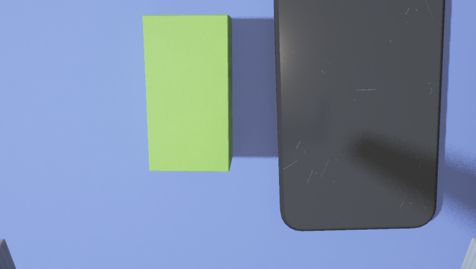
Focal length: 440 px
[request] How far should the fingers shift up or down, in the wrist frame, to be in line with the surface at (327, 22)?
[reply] 9 mm up
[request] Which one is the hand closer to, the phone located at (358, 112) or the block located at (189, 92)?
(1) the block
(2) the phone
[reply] (1) the block
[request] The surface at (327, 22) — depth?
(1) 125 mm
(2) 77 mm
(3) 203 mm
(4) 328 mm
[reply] (3) 203 mm
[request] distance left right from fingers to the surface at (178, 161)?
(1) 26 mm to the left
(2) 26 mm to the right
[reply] (1) 26 mm to the left
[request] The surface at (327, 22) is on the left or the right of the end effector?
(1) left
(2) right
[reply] (2) right
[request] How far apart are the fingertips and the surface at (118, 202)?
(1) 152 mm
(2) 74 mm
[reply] (1) 152 mm
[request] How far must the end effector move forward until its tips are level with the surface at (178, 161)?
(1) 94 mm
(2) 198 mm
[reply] (1) 94 mm
